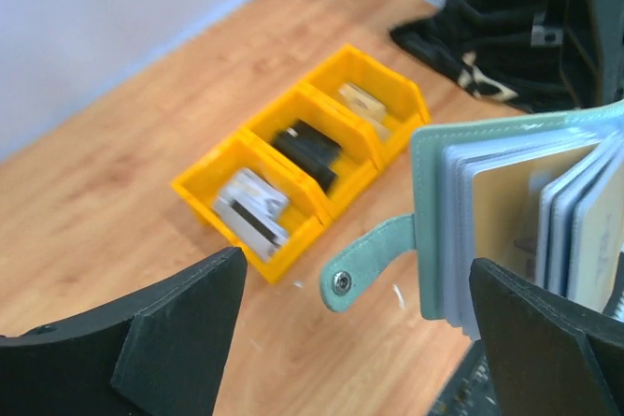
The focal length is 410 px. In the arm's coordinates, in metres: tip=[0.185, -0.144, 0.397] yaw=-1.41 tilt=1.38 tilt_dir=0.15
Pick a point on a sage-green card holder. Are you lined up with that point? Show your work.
Sage-green card holder: pixel (405, 234)
Spot straight below the gripper: (350, 277)
Error right in the picture ≈ 0.025 m
Error up in the picture ≈ 0.023 m
Picture right, in the arm's axes = (cos(yaw), sin(yaw)) = (cos(-1.41), sin(-1.41)) = (0.160, -0.987)
Picture up, in the arm's axes = (-sin(yaw), cos(yaw)) = (0.987, 0.160)
Move = error right × picture right + error up × picture up = 0.025 × (0.160, -0.987) + 0.023 × (0.987, 0.160) = (0.027, -0.021) m
Target = tip + move = (0.185, -0.144) + (0.027, -0.021) = (0.212, -0.165) m
Distance to move = √(0.027² + (-0.021)²) = 0.034 m
Lined up (within 0.02 m)? 0.034 ≥ 0.02, so no
